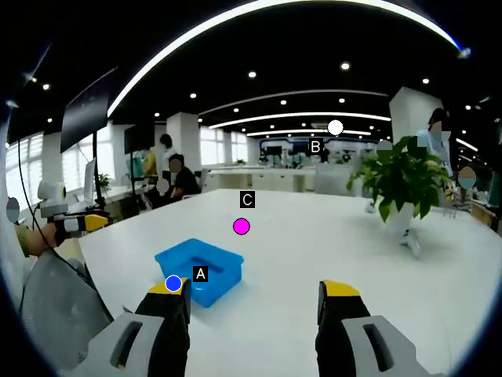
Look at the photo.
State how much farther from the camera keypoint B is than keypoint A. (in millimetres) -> About 4331 mm.
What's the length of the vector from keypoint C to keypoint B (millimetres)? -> Roughly 5246 mm in a straight line.
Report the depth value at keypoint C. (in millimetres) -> Close to 584 mm.
